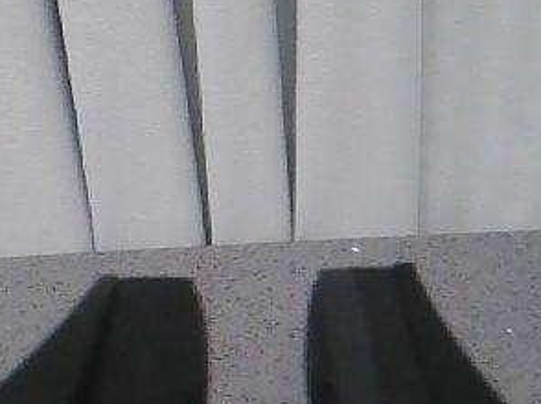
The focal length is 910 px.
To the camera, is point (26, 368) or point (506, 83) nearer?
point (26, 368)

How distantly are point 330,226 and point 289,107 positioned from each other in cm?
9.9

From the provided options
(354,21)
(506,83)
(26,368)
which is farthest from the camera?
(506,83)

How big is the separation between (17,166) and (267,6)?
0.204m

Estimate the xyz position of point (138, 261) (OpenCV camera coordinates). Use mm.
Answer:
(-93, 42, 649)

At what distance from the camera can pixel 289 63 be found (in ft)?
1.982

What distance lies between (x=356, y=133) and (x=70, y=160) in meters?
0.196

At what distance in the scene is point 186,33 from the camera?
58.7cm

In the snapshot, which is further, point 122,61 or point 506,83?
point 506,83

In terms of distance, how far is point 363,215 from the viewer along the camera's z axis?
664 mm

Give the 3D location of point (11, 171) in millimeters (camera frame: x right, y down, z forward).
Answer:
(-177, -21, 623)

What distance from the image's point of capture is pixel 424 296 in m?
0.103

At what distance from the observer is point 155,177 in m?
0.631

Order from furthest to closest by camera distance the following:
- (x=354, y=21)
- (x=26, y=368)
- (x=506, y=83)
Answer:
(x=506, y=83), (x=354, y=21), (x=26, y=368)

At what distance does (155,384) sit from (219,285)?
1.757 feet

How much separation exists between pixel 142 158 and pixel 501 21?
0.858 feet

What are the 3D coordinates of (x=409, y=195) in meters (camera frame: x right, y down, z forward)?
(0.100, -0.005, 0.660)

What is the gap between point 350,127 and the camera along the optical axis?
623 mm

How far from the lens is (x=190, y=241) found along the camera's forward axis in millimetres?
663

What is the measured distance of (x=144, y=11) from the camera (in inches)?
22.38

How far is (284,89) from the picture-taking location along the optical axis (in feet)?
2.014

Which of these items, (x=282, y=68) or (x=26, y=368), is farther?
(x=282, y=68)

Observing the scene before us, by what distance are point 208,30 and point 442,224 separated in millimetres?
235
